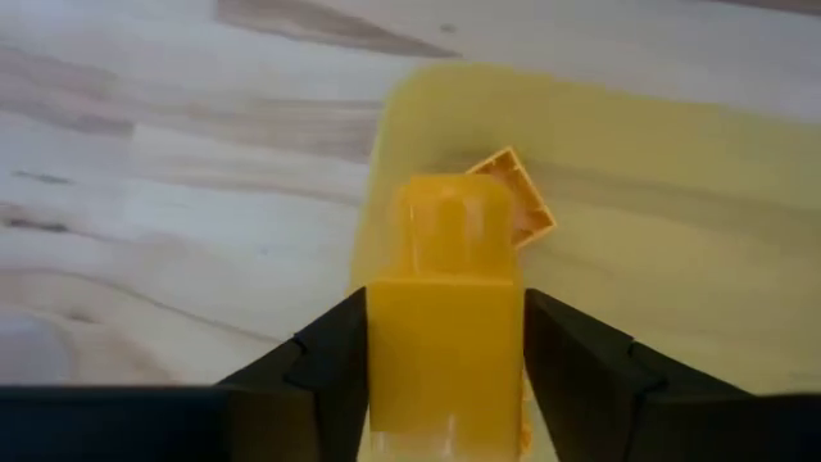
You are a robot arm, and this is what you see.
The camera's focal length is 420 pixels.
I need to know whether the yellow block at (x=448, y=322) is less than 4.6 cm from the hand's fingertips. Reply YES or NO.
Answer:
YES
